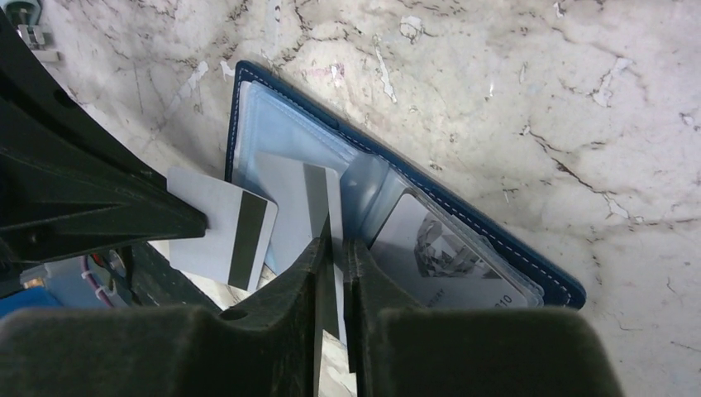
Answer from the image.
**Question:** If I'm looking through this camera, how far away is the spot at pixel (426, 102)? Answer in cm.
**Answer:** Looks like 12 centimetres.

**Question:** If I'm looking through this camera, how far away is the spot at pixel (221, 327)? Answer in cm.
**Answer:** Looks like 4 centimetres.

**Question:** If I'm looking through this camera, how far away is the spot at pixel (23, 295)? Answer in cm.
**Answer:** Looks like 68 centimetres.

